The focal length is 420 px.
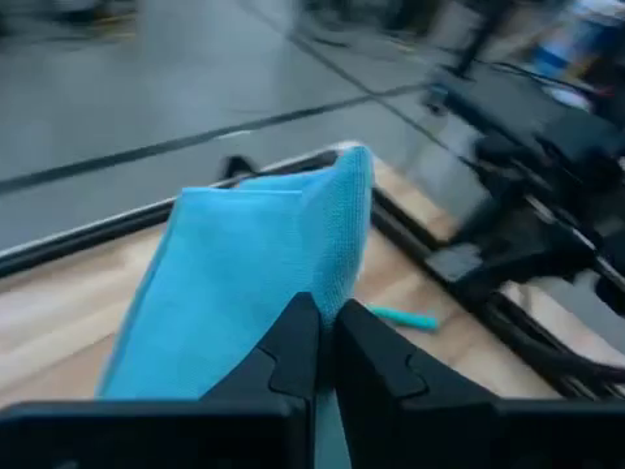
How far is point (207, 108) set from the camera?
2.457 metres

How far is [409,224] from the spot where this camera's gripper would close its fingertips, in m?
0.683

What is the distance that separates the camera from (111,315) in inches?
19.20

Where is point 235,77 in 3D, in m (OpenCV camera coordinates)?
(-0.526, -1.059, 2.819)

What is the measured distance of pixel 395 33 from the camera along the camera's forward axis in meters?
3.982

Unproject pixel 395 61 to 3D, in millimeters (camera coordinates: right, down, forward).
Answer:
(749, -1579, 3914)

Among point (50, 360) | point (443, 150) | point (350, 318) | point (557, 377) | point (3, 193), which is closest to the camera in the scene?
point (350, 318)

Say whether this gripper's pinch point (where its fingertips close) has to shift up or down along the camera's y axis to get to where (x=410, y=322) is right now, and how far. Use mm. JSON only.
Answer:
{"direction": "down", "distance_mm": 107}

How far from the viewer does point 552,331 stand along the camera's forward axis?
0.706 metres

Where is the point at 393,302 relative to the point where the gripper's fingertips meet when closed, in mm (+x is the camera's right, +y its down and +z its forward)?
(120, 84, 540)

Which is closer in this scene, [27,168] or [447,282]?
[447,282]

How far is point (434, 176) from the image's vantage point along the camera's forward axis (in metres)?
2.713

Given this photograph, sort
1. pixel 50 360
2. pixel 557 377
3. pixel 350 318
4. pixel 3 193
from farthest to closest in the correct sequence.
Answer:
pixel 3 193 > pixel 557 377 > pixel 50 360 > pixel 350 318

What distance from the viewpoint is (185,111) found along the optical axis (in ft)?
7.761

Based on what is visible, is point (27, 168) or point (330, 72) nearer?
point (27, 168)

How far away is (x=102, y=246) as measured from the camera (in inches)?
21.68

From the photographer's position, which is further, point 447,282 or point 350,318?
point 447,282

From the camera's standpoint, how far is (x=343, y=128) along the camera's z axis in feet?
9.118

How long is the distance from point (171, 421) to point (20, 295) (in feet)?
1.799

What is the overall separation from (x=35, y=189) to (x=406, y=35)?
3.498 metres

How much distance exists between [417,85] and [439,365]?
3.913 m

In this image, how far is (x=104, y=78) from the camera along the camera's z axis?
2335 mm

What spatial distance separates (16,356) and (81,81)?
229.3 centimetres

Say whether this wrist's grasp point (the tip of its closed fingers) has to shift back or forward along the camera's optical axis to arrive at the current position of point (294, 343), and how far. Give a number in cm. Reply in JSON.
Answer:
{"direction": "back", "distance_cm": 3.3}

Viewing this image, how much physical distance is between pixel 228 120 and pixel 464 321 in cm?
206.7

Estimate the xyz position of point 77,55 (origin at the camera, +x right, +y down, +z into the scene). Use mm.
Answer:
(-1399, -1066, 2409)

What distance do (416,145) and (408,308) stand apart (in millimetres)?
2448
